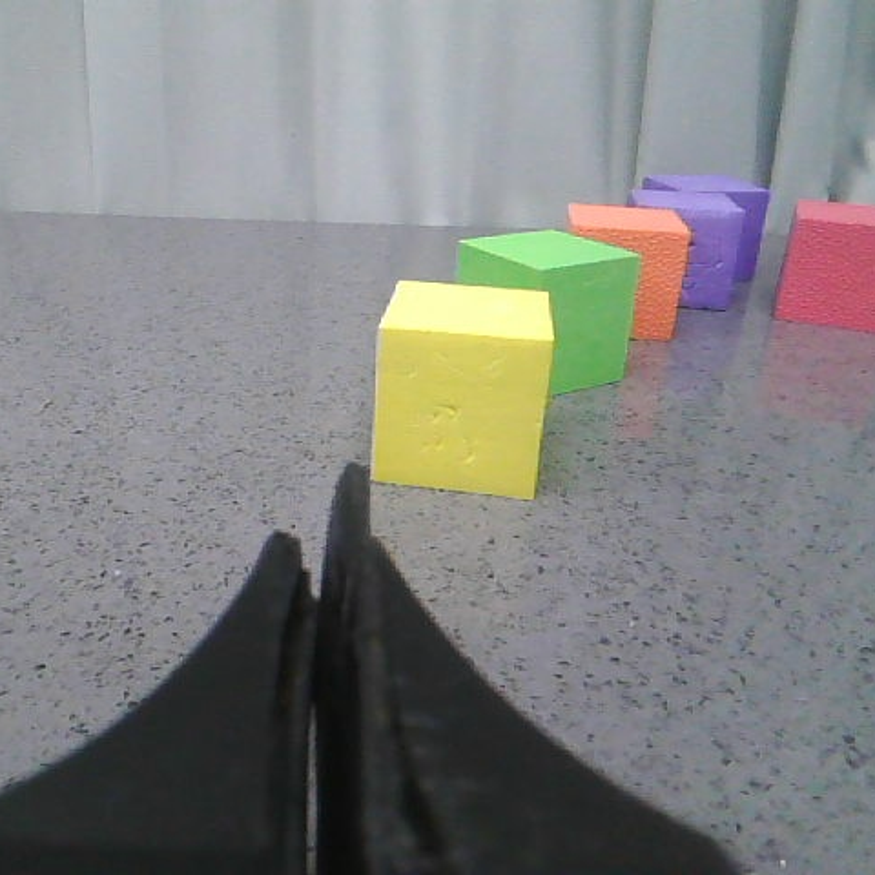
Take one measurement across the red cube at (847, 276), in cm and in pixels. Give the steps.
Actual size ≈ 7.4 cm
Edges: (840, 327), (857, 204)
Apparent size = sqrt((857 - 840)^2 + (327 - 204)^2) = 124 px
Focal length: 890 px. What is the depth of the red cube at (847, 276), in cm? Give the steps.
Distance from the camera = focal length * actual size / apparent size = 890 * 7.4 / 124 = 53.1 cm
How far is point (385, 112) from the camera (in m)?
0.724
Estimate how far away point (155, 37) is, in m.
0.703
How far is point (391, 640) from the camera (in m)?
0.088
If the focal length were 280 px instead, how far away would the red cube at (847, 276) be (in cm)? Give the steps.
Distance from the camera = focal length * actual size / apparent size = 280 * 7.4 / 124 = 16.7 cm
